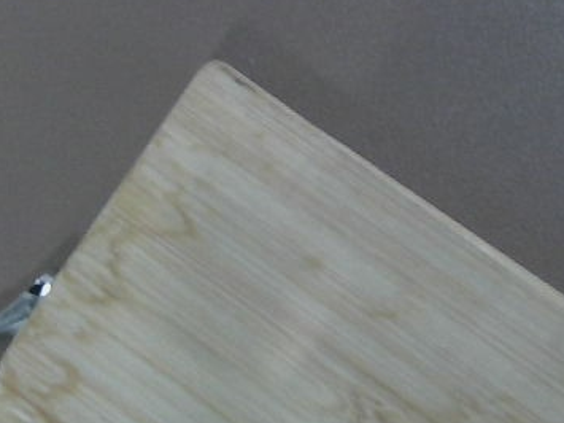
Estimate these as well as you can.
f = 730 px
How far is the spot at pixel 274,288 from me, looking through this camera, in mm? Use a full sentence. The camera sees the spot at pixel 274,288 at a depth of 160 mm.
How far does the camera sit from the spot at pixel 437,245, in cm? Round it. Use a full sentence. Seen from the camera, the spot at pixel 437,245 lies at a depth of 16 cm.
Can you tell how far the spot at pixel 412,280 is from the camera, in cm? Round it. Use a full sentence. The estimated depth of the spot at pixel 412,280 from the camera is 16 cm.
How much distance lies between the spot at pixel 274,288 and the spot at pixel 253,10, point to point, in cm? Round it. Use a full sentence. The real-world distance between the spot at pixel 274,288 and the spot at pixel 253,10 is approximately 7 cm.
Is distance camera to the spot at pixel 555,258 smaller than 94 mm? no
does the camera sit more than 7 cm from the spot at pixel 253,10 yes
